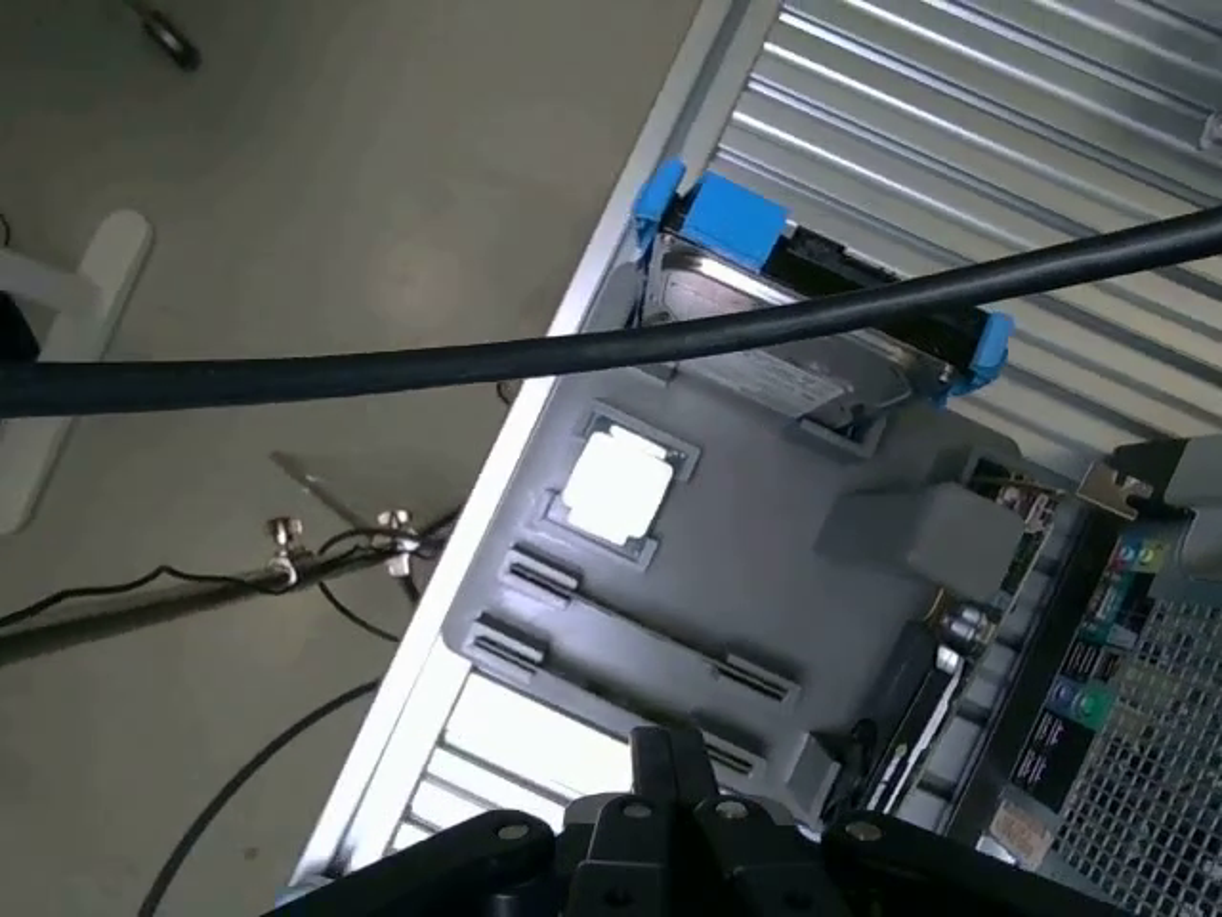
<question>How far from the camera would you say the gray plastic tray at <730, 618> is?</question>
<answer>35.6 centimeters</answer>
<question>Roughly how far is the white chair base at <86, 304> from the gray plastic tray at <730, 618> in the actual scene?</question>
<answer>129.9 centimeters</answer>
